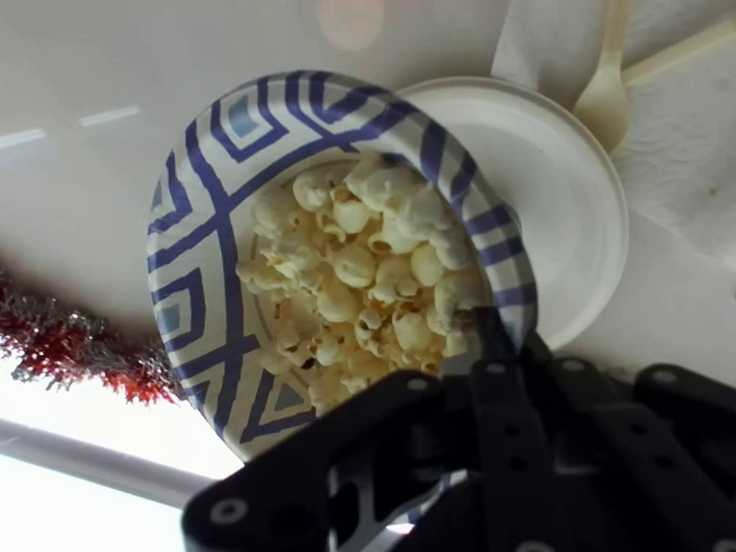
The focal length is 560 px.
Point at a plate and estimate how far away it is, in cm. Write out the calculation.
Position in the image: (573, 207)
Edge pixels: (475, 78), (607, 302)
Span in the image = √((607 - 475)² + (302 - 78)²) = 260 px
Physical span ≈ 18.2 cm
Depth = focal length × physical span / span in the image = 560 × 18.2 / 260 = 39.2 cm
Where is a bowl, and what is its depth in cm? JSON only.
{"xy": [193, 307], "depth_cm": 21.9}
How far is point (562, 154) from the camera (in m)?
0.364
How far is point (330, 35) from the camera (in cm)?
38.3
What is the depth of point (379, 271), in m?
0.196
